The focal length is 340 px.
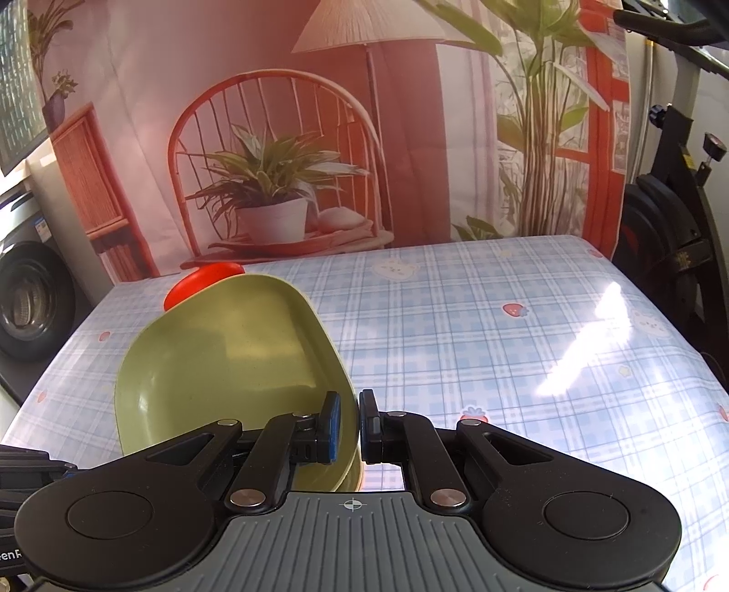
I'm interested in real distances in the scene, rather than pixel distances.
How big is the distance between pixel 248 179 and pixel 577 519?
658 millimetres

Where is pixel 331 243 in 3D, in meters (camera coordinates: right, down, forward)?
(-0.035, -0.148, 0.665)

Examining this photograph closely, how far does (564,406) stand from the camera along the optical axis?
10.18 inches

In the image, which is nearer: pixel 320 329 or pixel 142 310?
pixel 320 329

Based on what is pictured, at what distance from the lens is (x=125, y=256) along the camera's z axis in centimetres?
70.3

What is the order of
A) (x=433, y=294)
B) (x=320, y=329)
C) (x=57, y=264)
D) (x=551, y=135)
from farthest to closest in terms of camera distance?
1. (x=57, y=264)
2. (x=551, y=135)
3. (x=433, y=294)
4. (x=320, y=329)

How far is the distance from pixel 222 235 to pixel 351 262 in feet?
1.06

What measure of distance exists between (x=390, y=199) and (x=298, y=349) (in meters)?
0.49

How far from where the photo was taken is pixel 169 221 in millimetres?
652

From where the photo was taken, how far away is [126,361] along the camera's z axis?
177 mm

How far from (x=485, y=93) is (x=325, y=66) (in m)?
0.27

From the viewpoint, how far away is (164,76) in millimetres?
441

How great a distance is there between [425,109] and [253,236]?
41.1 cm

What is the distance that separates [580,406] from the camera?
0.831 ft

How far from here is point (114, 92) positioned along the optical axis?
1.463 ft

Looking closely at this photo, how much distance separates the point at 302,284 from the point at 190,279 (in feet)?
0.54

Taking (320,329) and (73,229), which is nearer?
(320,329)

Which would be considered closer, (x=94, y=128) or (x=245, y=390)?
(x=245, y=390)

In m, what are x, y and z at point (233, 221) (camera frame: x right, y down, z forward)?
(-0.232, -0.196, 0.644)

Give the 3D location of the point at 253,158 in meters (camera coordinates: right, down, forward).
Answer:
(-0.175, -0.291, 0.557)

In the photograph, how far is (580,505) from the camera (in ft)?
0.15

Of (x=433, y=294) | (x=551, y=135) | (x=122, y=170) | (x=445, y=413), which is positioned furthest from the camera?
(x=122, y=170)

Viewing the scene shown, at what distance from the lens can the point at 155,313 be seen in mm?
510
